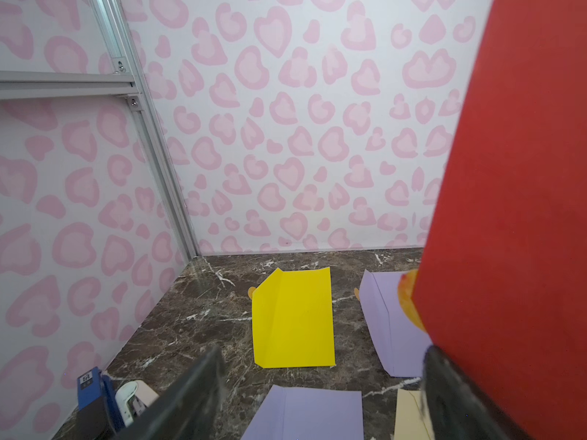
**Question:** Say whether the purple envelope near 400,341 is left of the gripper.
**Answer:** no

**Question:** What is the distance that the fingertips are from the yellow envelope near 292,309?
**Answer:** 394 millimeters

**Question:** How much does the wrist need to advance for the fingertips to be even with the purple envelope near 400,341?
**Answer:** 210 millimeters

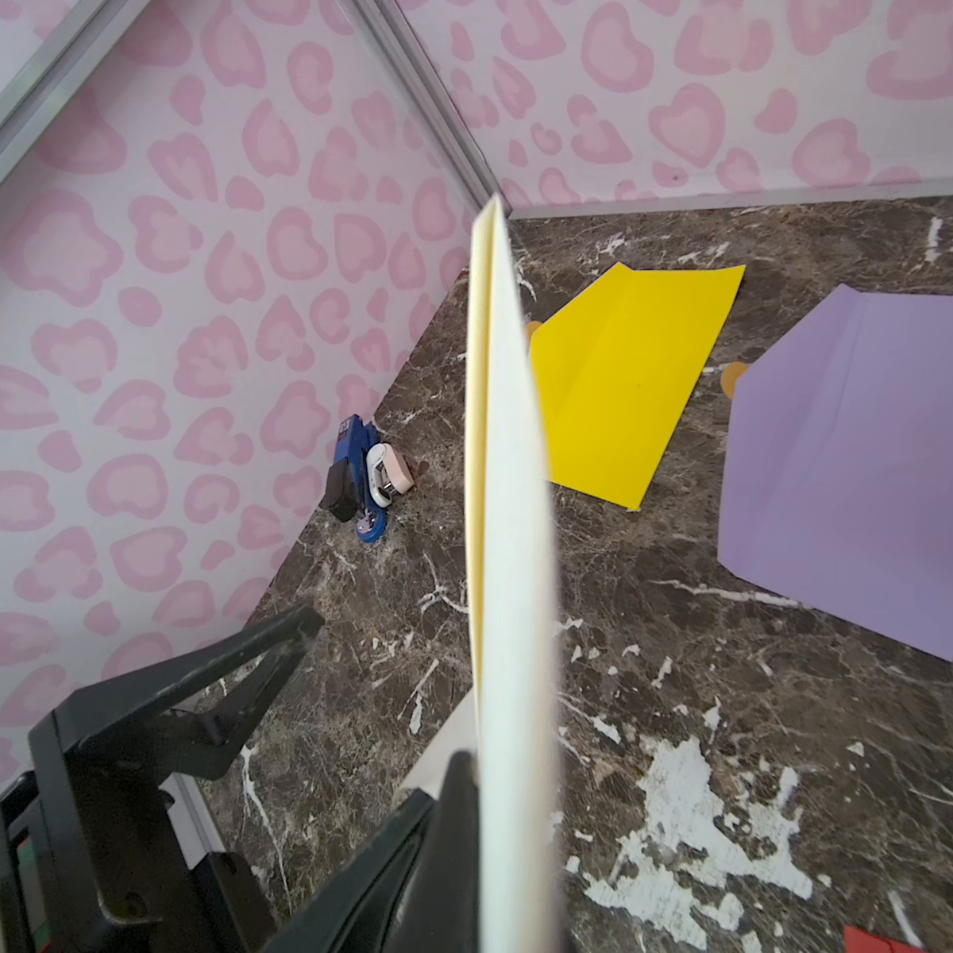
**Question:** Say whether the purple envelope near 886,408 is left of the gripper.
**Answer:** no

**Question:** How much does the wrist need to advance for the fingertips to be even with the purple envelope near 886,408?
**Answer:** 268 millimeters

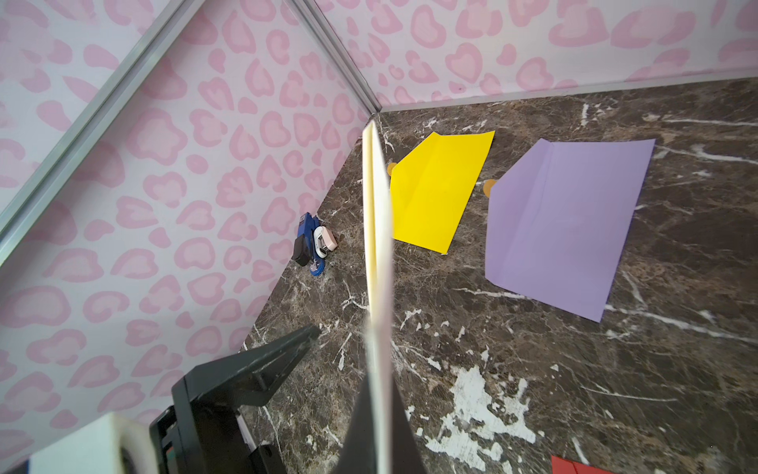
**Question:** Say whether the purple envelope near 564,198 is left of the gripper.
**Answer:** no

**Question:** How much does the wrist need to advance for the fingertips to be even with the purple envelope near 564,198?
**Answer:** 275 millimeters

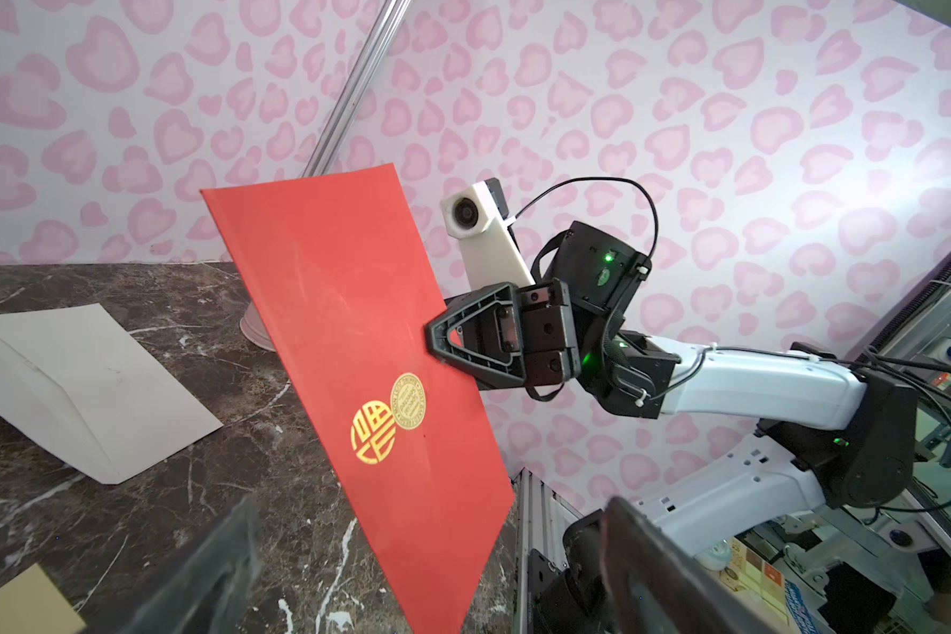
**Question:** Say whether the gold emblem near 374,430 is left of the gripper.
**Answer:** yes

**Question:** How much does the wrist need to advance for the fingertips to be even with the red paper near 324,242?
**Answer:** 87 millimeters

